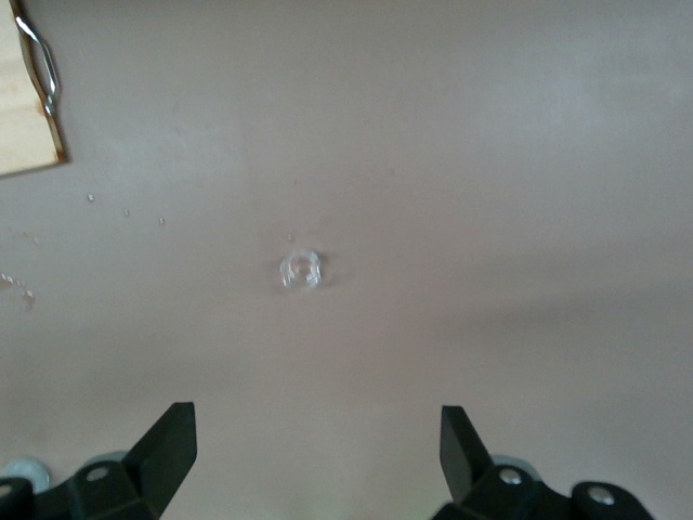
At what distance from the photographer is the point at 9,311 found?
0.60 m

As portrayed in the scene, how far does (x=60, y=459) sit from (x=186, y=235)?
41.2cm

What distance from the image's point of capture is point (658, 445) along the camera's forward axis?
623mm

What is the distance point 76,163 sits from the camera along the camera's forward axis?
55.9cm

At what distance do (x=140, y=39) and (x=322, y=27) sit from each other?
0.765 feet

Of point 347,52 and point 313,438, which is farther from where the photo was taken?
point 313,438

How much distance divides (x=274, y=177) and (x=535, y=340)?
43.1 centimetres

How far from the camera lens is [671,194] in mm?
558

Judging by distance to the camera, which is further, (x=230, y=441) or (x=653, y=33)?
(x=230, y=441)

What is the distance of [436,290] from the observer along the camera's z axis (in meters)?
0.58

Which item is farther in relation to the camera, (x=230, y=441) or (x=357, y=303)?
(x=230, y=441)

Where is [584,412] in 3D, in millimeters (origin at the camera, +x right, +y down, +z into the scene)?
(348, 223, 615)

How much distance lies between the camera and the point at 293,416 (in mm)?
622

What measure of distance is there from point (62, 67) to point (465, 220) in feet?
1.85

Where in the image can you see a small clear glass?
[298, 271]

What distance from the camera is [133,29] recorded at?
1.734 feet

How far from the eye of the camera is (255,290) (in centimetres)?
58.8

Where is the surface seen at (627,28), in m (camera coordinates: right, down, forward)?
(0.350, -0.293, 0.522)
